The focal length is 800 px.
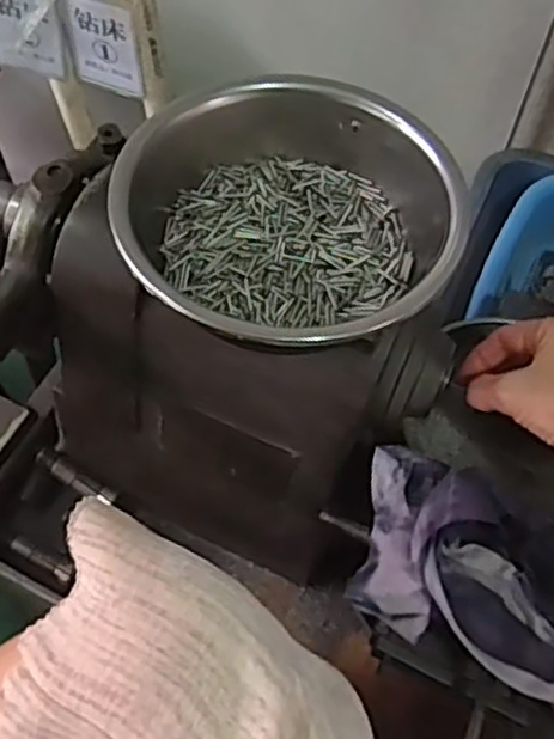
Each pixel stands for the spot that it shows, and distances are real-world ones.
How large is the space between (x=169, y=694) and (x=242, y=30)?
738 mm

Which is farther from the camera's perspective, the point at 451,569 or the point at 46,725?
the point at 451,569

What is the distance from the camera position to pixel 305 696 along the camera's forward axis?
35.3 centimetres

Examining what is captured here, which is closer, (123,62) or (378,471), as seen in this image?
(378,471)

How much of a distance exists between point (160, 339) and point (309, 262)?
0.354ft

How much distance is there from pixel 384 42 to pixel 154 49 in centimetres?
32.9

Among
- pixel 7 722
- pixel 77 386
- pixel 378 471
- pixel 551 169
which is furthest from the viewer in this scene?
pixel 551 169

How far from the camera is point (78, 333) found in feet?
1.726

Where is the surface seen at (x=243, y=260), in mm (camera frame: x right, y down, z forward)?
(-19, -61, 443)

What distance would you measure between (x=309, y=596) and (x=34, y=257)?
342mm

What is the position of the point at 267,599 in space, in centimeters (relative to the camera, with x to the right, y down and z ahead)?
(-0.9, 18.0, 65.0)

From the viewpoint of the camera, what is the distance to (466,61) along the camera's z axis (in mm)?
815

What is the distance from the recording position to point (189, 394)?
52.2cm

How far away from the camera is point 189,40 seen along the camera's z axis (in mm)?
887

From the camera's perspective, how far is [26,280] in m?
0.492

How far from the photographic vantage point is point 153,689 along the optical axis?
336 mm

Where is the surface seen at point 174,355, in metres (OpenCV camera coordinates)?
(-0.065, -0.009, 0.501)

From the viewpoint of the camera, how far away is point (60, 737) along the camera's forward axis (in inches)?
14.01

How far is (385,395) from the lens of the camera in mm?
459

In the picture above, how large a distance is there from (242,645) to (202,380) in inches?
7.73

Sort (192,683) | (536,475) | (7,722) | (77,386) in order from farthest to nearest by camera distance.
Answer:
(77,386) → (536,475) → (7,722) → (192,683)

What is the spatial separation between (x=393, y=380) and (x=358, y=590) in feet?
0.377
